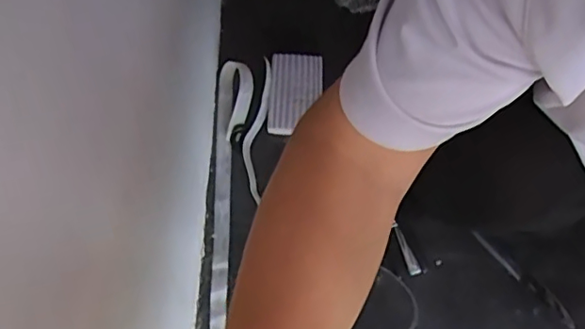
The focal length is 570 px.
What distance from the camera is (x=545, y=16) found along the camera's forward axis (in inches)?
9.02

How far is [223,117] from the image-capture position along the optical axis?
759mm

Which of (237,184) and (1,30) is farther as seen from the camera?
(237,184)

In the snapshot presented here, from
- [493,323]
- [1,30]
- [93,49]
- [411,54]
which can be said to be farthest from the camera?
[493,323]

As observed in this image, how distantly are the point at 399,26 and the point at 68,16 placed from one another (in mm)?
201

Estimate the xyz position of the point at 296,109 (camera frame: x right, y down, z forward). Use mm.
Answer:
(5, -72, 742)

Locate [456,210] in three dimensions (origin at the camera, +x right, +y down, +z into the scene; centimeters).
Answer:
(11.9, 3.3, 41.0)

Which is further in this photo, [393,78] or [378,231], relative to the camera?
[378,231]

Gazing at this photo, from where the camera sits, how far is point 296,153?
1.147ft

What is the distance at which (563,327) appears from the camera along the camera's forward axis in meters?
0.728

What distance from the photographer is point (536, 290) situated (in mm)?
727

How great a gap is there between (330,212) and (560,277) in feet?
1.777

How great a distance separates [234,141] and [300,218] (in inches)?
17.22

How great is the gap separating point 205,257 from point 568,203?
47.5 centimetres

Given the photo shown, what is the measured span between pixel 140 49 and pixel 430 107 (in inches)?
10.04

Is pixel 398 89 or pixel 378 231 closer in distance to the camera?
pixel 398 89

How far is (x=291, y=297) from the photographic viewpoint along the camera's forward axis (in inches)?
12.61

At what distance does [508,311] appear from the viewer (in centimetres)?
72.2

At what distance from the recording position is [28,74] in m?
0.382

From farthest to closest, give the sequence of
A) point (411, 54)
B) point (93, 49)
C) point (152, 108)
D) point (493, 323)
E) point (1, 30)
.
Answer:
point (493, 323) > point (152, 108) > point (93, 49) > point (1, 30) > point (411, 54)

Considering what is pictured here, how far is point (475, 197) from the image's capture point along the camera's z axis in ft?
1.333

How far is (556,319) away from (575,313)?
3.0 cm

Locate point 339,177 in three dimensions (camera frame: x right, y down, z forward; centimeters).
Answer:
(2.8, 0.8, 33.6)
